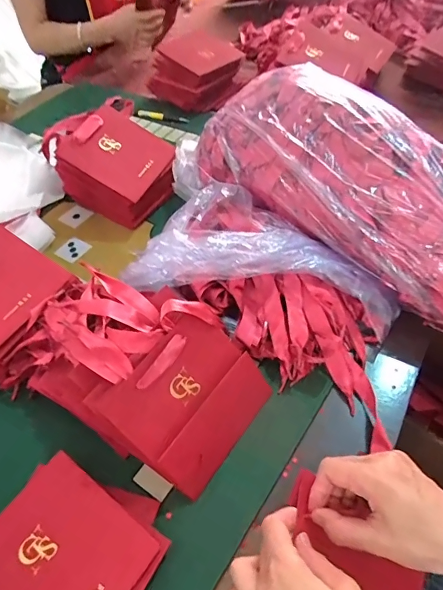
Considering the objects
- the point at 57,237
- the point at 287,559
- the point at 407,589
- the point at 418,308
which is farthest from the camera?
the point at 57,237

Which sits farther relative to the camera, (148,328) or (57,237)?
(57,237)

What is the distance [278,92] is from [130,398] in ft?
1.537

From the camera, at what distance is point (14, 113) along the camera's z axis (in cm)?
98.7

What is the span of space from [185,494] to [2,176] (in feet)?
1.797

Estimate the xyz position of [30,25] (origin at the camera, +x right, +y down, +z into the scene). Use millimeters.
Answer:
(-467, -660, 1022)

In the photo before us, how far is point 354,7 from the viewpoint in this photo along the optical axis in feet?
3.458

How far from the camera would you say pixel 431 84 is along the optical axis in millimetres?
830

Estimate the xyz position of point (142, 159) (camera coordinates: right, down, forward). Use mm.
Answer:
(-125, -214, 661)

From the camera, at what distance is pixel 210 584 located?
37.1 centimetres

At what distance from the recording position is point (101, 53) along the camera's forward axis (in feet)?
3.588

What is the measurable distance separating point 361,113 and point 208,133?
0.219 meters

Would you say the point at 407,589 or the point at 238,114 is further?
the point at 238,114

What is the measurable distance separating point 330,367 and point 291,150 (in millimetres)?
281

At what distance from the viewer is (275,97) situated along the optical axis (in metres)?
0.594

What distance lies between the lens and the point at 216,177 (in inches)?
24.56

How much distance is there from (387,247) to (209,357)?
0.229m

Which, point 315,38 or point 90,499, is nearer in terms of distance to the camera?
point 90,499

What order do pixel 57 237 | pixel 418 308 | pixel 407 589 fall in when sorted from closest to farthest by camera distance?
pixel 407 589 → pixel 418 308 → pixel 57 237

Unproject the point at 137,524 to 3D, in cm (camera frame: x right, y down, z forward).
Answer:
(-7.6, 20.9, 37.9)

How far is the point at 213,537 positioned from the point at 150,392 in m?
0.149

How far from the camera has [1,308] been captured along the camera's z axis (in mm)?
498

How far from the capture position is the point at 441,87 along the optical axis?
0.817 meters
